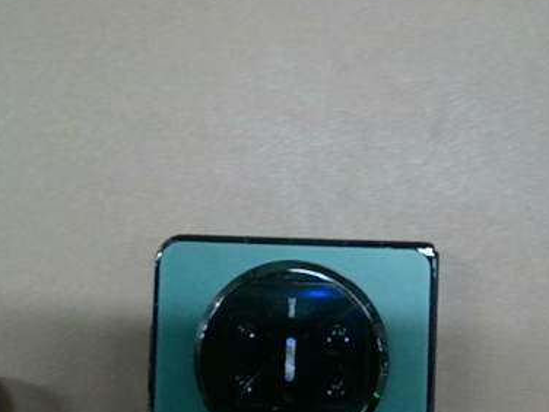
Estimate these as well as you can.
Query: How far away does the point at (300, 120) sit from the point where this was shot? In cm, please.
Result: Looks like 15.5 centimetres.
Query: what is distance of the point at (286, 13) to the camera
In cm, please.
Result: That's 15.8 centimetres.
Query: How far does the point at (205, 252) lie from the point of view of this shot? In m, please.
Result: Close to 0.139 metres.
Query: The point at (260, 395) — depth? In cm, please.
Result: The point at (260, 395) sits about 13.2 centimetres away.
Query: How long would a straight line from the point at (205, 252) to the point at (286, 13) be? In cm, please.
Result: Best guess: 6.9 centimetres.
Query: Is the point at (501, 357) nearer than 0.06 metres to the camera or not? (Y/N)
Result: N
